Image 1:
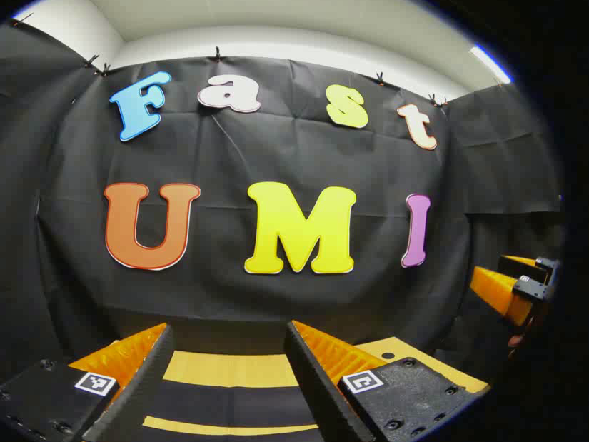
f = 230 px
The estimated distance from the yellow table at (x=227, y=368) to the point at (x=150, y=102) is 105 cm.
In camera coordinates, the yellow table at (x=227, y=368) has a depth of 52 cm.
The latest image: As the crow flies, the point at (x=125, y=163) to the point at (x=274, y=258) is 59 cm.
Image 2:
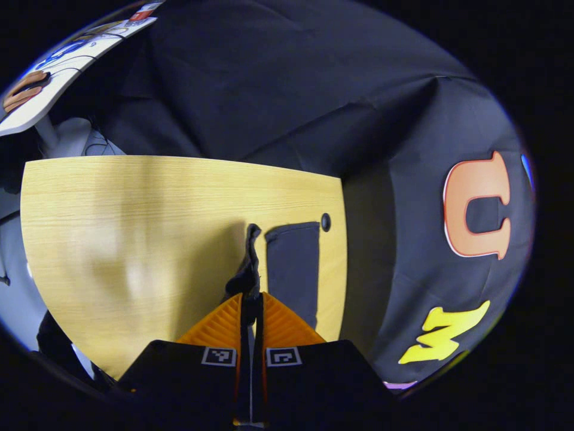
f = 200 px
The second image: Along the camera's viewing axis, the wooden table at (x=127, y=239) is 18 cm out.
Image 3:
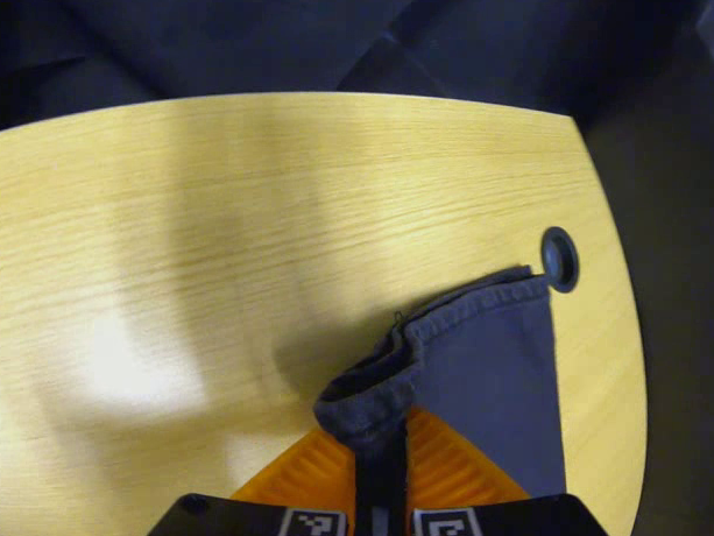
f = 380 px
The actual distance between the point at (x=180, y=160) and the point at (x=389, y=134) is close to 12 cm.
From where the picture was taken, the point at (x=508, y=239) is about 23 cm away.
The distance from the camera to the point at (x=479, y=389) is 19 cm.
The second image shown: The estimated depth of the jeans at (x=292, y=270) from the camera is 41 cm.
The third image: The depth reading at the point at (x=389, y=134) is 20 cm.
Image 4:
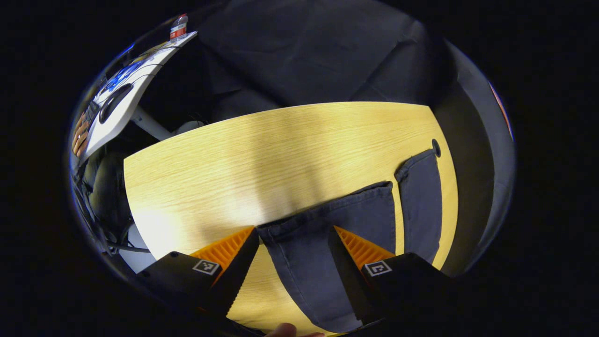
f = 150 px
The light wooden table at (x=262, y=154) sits 16 cm from the camera.
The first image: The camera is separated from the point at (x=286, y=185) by 71 cm.
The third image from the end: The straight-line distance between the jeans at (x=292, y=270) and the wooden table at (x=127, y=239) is 33 cm.
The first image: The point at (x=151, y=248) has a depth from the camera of 57 cm.
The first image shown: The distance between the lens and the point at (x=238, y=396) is 39 cm.
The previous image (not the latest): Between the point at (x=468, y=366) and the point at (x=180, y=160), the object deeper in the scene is the point at (x=468, y=366).
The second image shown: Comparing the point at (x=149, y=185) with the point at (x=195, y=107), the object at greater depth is the point at (x=195, y=107).
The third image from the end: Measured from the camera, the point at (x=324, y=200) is 53 cm away.
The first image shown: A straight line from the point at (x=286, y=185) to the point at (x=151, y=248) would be 47 cm long.
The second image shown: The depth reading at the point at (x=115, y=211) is 16 cm.
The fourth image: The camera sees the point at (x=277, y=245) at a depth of 15 cm.
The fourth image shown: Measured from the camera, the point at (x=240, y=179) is 15 cm away.
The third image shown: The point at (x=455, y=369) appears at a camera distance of 18 cm.
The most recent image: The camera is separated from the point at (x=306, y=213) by 16 cm.
